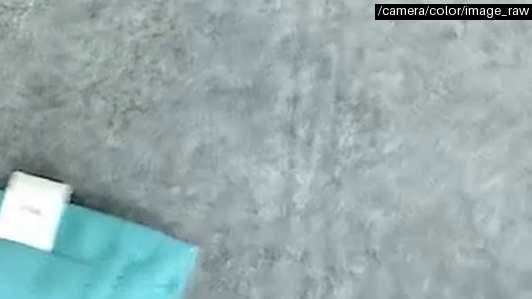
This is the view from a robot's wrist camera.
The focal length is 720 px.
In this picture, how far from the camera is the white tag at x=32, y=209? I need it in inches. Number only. 7.1
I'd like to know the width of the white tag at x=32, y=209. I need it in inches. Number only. 0.6
